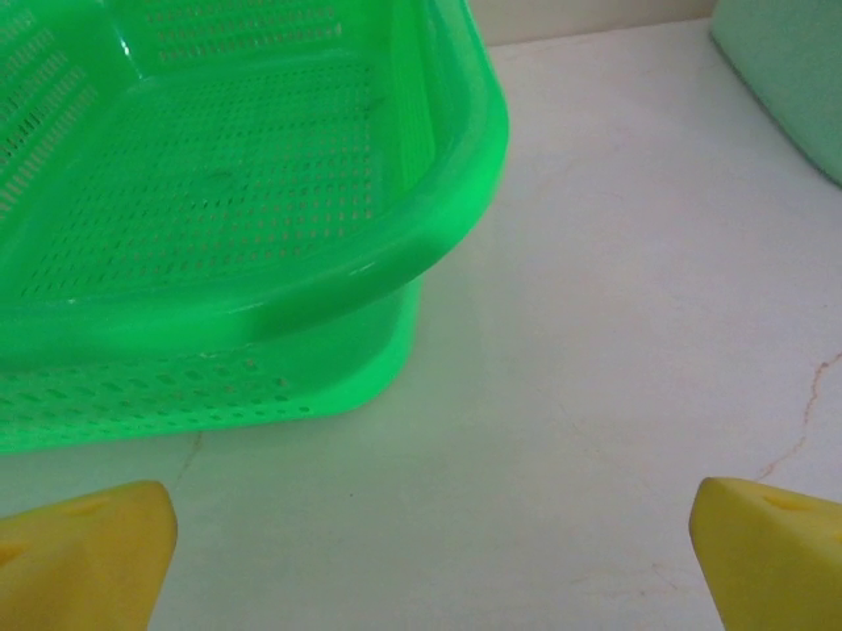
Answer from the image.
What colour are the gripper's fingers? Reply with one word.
Yellow

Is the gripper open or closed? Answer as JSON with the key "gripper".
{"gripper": "open"}

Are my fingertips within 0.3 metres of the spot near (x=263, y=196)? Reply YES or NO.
YES

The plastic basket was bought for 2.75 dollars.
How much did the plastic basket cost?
The plastic basket cost 2.75 dollars.

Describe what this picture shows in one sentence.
A bright green plastic basket with small holes sits on a pale, marble-like surface, with part of a lighter green object in the top right corner and two yellow gripper fingers at the bottom edges.

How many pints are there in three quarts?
Six pints

